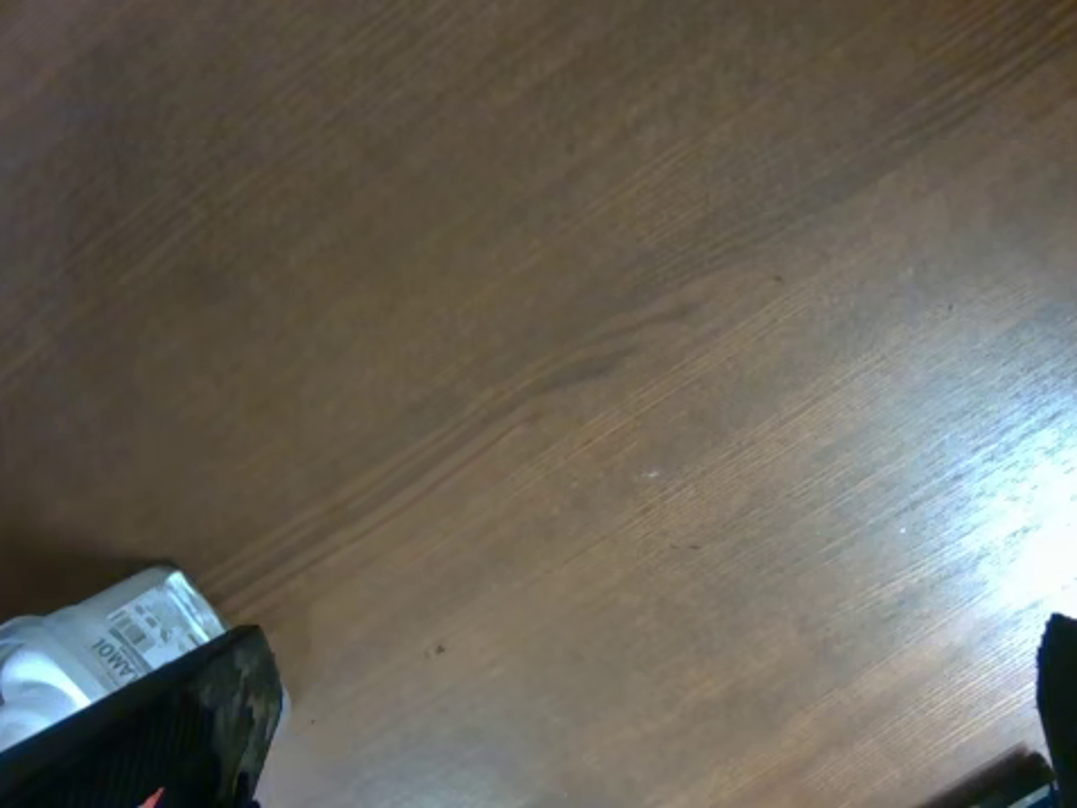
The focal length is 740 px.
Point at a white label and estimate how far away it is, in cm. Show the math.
Location: (147, 619)
Endpoints: (129, 647), (179, 612)
Size in pixels = sqrt((179 - 129)^2 + (647 - 612)^2) = 61 px
Physical size: about 3.0 cm
Depth = focal length * physical size / size in pixels = 740 * 3.0 / 61 = 36.4 cm
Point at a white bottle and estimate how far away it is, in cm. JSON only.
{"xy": [53, 662], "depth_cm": 30.2}
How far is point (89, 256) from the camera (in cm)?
37.2
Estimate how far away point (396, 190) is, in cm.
36.5
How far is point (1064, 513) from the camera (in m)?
0.387
